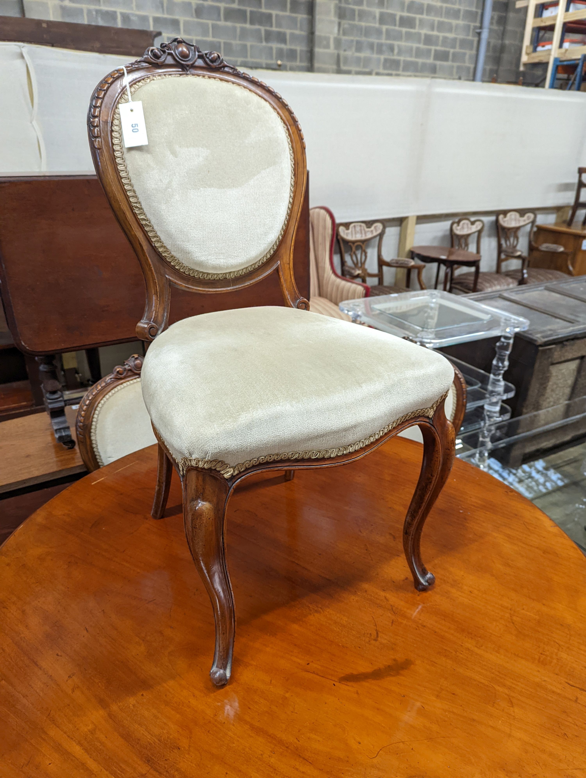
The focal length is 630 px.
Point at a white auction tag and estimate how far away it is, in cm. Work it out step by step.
Position in the image: (132, 119)
Edges: (123, 65), (136, 145)
Size in the image = √((136 - 123)² + (145 - 65)²) = 81 px
Real size ≈ 12.1 cm
Depth = focal length × real size / size in the image = 630 × 12.1 / 81 = 94.1 cm
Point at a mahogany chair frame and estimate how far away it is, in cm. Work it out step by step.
Position in the image: (153, 323)
Edges: (153, 47), (228, 678)
Size in the image = √((228 - 153)² + (678 - 47)²) = 635 px
Real size ≈ 96.2 cm
Depth = focal length × real size / size in the image = 630 × 96.2 / 635 = 95.4 cm
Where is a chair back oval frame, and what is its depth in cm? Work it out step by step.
Position in the image: (125, 211)
Edges: (153, 47), (214, 290)
Size in the image = √((214 - 153)² + (290 - 47)²) = 251 px
Real size ≈ 40.7 cm
Depth = focal length × real size / size in the image = 630 × 40.7 / 251 = 102.2 cm
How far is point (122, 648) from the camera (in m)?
0.86
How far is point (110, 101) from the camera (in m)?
0.94
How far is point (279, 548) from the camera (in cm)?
104.3
